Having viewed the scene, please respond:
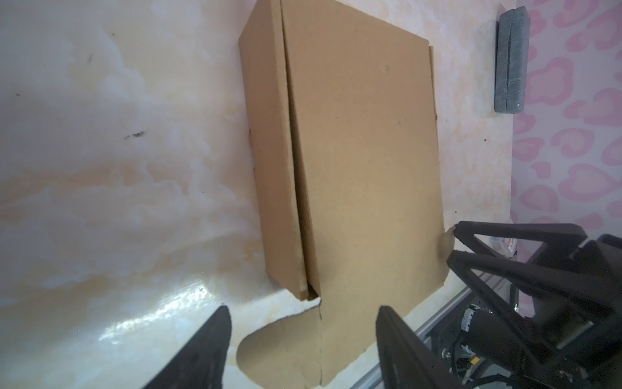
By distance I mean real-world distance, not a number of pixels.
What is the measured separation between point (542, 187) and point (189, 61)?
722mm

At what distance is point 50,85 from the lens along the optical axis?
9.9cm

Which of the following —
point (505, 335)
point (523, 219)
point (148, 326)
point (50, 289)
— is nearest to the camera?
point (50, 289)

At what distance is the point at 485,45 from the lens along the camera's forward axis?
37.5 centimetres

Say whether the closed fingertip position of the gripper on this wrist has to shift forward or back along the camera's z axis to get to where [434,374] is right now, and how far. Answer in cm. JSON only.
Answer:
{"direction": "back", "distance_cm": 3.5}

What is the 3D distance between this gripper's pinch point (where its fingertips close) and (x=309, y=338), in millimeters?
30

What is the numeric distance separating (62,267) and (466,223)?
288mm

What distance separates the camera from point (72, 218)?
4.12 inches

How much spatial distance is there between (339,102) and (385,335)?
0.358 feet

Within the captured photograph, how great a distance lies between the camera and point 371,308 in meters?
0.140

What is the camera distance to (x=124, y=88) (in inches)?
4.46

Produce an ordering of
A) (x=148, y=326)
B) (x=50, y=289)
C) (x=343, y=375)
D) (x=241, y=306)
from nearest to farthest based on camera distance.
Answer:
(x=50, y=289) < (x=148, y=326) < (x=241, y=306) < (x=343, y=375)

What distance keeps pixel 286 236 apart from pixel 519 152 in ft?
2.212

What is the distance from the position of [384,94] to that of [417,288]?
0.460 feet

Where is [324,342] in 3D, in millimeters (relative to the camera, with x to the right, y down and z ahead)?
(12, 76, 119)

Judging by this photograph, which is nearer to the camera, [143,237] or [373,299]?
[143,237]

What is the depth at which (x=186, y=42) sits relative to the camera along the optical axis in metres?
0.128

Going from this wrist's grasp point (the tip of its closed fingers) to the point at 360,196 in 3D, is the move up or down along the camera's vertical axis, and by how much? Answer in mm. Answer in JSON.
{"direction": "up", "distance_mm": 50}

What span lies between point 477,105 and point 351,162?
37.3cm

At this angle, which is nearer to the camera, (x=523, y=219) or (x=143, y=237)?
(x=143, y=237)

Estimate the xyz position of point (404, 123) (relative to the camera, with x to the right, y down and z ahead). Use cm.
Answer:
(7.5, -4.9, 16.1)

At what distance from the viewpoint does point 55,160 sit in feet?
0.331

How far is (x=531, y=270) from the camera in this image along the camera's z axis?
145mm

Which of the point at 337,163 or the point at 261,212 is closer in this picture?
the point at 337,163

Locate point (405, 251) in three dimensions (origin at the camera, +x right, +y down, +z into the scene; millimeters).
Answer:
(76, 40, 162)

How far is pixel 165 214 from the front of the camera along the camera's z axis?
0.126 metres

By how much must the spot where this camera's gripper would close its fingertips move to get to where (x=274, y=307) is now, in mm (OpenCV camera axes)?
(-21, 31, 75)
